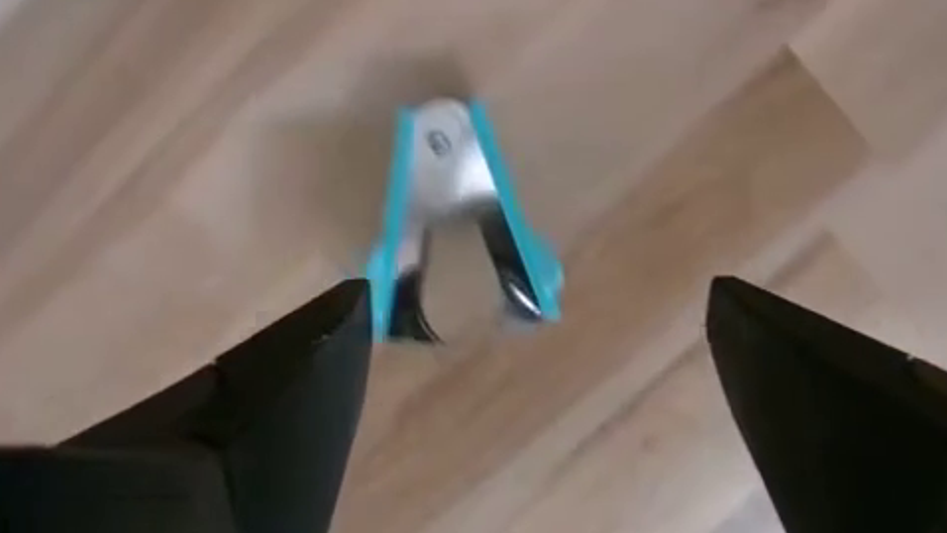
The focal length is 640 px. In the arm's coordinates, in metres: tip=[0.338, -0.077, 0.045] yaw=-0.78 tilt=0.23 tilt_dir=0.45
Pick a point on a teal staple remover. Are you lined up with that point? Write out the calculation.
Teal staple remover: pixel (446, 165)
Where the gripper would land: (522, 251)
Offset right in the image ≈ -0.016 m
Offset up in the image ≈ 0.019 m
Image right, in the arm's axes = (cos(yaw), sin(yaw)) = (cos(-0.78), sin(-0.78)) = (0.711, -0.703)
Image up, in the arm's axes = (-sin(yaw), cos(yaw)) = (0.703, 0.711)
Move = offset right * image right + offset up * image up = -0.016 * (0.711, -0.703) + 0.019 * (0.703, 0.711) = (0.002, 0.025) m
Goal = tip + move = (0.338, -0.077) + (0.002, 0.025) = (0.340, -0.052) m
Length of the move = sqrt(0.002^2 + 0.025^2) = 0.025 m
Lined up (within 0.02 m)? 0.025 >= 0.02, so no
